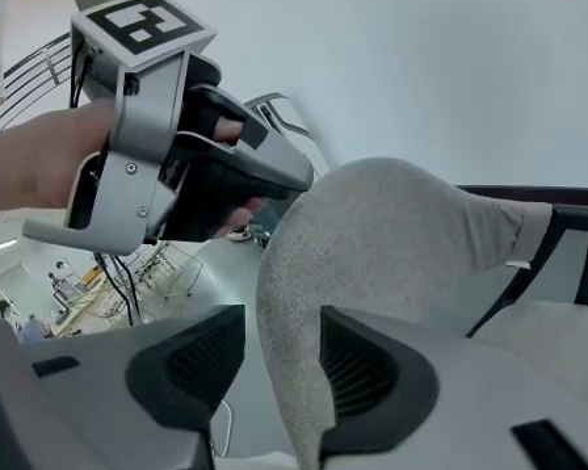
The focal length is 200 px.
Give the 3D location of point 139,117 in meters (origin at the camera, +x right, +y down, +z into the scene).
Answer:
(-0.093, -0.069, 0.087)

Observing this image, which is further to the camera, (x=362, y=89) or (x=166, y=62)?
(x=362, y=89)

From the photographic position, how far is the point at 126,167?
9.6 cm

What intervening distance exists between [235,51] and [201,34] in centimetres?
175.0

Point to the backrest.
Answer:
(387,230)

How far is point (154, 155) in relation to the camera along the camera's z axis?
3.93 inches

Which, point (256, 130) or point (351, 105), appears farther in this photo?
point (351, 105)

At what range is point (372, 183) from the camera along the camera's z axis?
20.8 centimetres

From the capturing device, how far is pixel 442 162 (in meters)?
1.052

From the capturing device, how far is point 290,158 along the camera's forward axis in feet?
0.464

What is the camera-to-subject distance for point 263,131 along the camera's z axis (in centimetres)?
12.8

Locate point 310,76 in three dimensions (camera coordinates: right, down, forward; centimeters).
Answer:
(12.5, -105.6, 108.8)

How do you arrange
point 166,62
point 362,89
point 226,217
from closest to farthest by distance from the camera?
point 166,62 < point 226,217 < point 362,89

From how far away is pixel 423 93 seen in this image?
2.673ft

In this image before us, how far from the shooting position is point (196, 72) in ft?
0.327

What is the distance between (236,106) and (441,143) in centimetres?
134.2

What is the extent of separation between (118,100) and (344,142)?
1529 mm

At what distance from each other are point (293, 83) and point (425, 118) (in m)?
0.932
